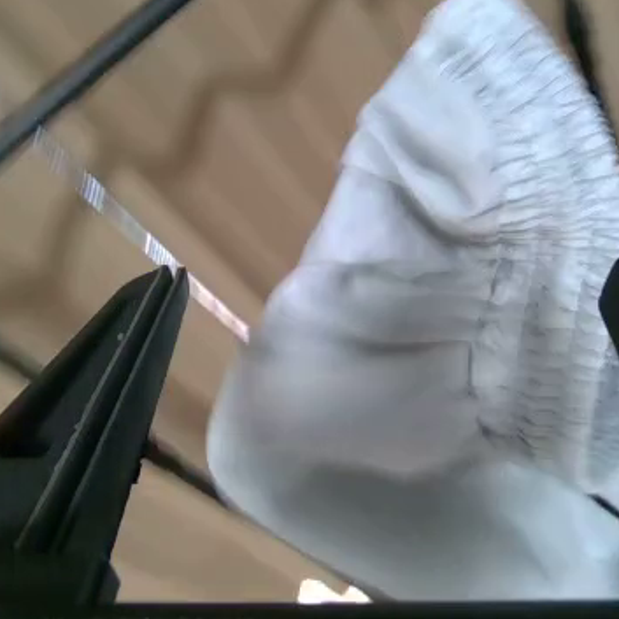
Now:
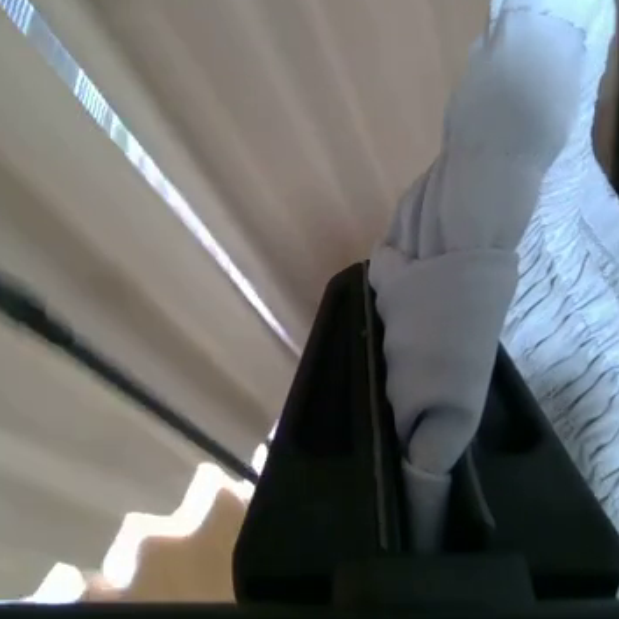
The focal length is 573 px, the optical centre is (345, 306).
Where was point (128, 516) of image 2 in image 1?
out of view
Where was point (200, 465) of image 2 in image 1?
[305, 580]
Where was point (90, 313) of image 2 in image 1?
[187, 444]
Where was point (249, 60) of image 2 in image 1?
[289, 208]
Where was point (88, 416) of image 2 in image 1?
[195, 543]
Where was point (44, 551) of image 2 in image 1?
out of view
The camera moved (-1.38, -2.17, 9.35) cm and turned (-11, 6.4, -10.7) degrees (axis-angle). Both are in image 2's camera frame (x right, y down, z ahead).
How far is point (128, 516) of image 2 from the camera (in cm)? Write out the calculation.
In image 1: out of view, so can't triangulate
Depth: about 123.7 cm
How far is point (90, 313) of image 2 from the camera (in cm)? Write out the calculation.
In image 1: (187, 444)
Lens distortion: small
Corrected for the turn = (187, 444) rotated by (11, -6.4, 10.7) degrees = (107, 297)
Shift in x = 107 - 90 = 17 px
Pixels from centre = 107 - 345 = -238 px
Depth = (focal length * move right - pixels from centre * move ahead) / shift = (573 * (-1.38) - (-238) * 9.35) / 17 = (-790.74 - (-2225.3)) / 17 = 1434.56 / 17 = 84.4 cm
